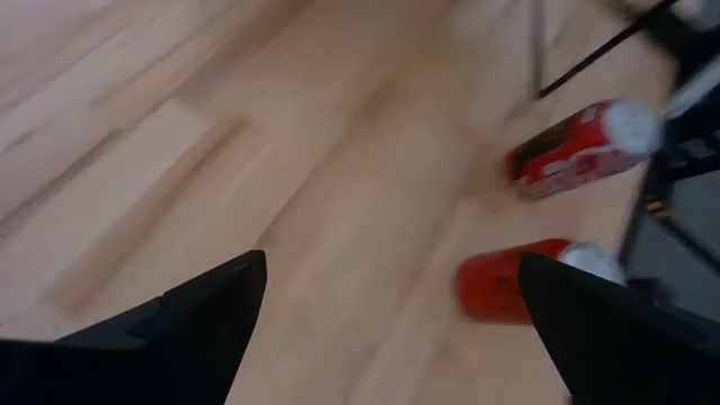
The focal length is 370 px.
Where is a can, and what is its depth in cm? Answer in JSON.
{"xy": [603, 140], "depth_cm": 29.4}
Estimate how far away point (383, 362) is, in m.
0.311
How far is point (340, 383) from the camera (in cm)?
29.7
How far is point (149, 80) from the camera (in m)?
0.310
